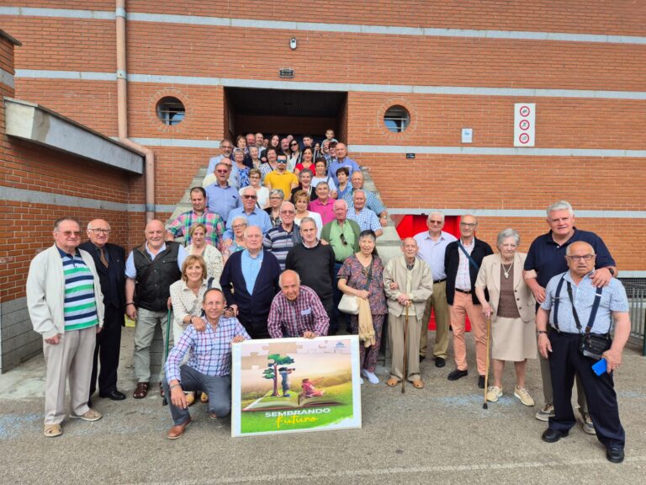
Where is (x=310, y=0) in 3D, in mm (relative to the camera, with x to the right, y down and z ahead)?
(-293, -5815, 8898)

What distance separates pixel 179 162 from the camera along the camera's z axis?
29.0 ft

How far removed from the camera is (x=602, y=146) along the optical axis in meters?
9.28

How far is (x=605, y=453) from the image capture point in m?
3.21

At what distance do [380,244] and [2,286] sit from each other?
5530 millimetres

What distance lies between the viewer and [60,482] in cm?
282

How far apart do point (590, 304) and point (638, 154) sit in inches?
346

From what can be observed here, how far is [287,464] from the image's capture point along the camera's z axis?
3.03m

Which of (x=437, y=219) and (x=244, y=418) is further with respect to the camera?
(x=437, y=219)

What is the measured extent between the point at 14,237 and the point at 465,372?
6.49 metres

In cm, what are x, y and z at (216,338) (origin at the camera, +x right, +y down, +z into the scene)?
(-103, 93, 359)

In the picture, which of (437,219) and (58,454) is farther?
(437,219)

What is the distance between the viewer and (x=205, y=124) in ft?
29.1

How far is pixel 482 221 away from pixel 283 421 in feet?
24.9

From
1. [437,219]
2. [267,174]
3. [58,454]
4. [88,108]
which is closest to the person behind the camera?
[58,454]

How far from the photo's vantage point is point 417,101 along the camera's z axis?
9133mm

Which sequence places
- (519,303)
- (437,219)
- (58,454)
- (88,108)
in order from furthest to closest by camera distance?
(88,108), (437,219), (519,303), (58,454)

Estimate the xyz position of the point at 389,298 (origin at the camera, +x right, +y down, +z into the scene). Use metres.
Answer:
(0.84, 0.71, 4.70)

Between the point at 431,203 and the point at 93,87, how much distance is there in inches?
331

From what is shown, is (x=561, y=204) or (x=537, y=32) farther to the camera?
(x=537, y=32)

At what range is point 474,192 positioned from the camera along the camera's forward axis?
30.3ft

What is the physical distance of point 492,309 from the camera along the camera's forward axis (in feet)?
14.1

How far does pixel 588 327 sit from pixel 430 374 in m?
2.26
